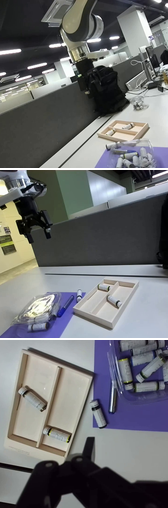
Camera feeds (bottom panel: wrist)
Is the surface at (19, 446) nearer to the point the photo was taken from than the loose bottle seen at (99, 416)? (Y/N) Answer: N
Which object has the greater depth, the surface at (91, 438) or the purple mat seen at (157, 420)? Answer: purple mat seen at (157, 420)
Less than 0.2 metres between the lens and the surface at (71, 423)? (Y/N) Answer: N
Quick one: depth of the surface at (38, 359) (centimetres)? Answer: 45.5
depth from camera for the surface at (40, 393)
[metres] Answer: 0.488
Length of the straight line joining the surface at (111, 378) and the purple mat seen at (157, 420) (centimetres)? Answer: 17.7
